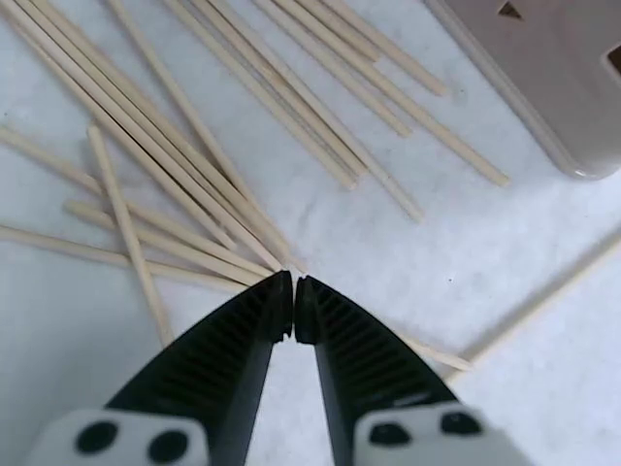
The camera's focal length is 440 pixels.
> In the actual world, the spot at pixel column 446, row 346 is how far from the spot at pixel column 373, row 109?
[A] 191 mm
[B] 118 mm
B
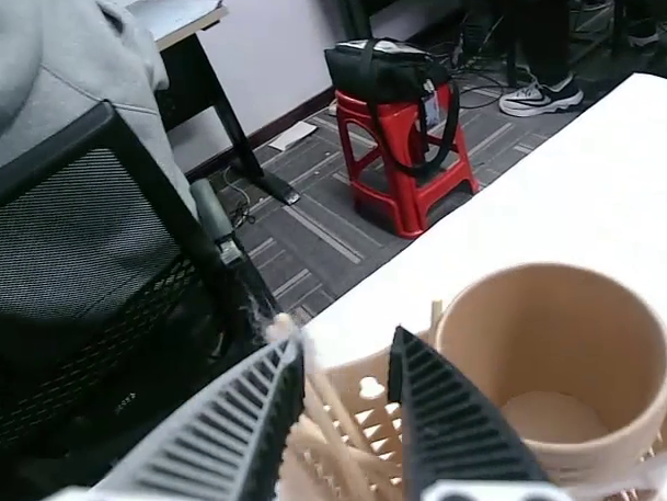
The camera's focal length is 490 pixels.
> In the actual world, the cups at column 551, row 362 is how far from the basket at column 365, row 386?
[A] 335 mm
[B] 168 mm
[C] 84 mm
C
